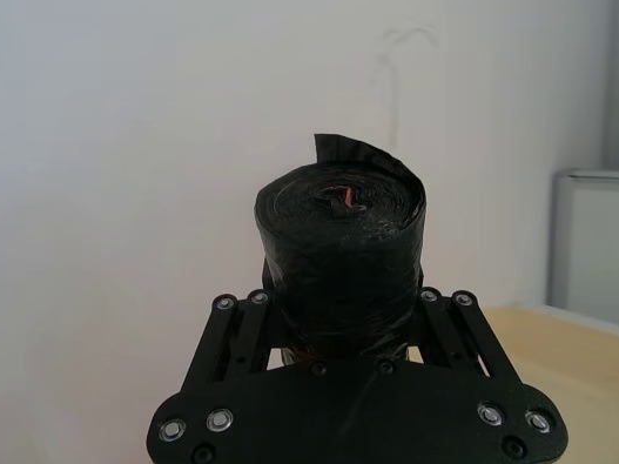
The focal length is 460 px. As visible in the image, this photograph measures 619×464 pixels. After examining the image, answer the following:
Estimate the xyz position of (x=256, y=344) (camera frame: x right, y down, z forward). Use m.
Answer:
(-0.016, 0.035, 0.144)

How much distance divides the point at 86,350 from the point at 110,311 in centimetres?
3.3

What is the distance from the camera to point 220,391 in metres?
0.116

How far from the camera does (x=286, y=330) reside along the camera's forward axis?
6.08 inches

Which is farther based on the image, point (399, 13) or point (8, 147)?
point (399, 13)

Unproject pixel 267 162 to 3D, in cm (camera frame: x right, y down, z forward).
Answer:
(-3.9, -6.5, 43.2)

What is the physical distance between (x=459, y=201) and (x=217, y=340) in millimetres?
545

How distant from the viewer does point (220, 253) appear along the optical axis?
1.392 ft

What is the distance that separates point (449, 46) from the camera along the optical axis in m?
0.535

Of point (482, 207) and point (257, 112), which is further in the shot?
point (482, 207)

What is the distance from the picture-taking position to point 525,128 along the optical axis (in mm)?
689

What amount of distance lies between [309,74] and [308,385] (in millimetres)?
370

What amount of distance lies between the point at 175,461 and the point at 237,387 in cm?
2.3

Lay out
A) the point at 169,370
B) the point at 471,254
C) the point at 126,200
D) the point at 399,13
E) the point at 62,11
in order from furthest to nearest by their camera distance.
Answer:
the point at 471,254 > the point at 399,13 > the point at 169,370 > the point at 126,200 > the point at 62,11

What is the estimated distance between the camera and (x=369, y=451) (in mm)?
98

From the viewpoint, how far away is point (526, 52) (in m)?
0.639

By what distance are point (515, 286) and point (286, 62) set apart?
1.956ft

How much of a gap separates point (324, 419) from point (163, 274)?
314 mm

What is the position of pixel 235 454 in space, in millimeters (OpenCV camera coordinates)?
(-16, 47, 99)

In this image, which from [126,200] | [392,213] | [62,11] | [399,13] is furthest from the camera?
[399,13]

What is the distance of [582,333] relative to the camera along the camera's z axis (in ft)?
1.969

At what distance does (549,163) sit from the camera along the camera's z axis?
0.765 metres

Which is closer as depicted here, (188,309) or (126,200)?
(126,200)
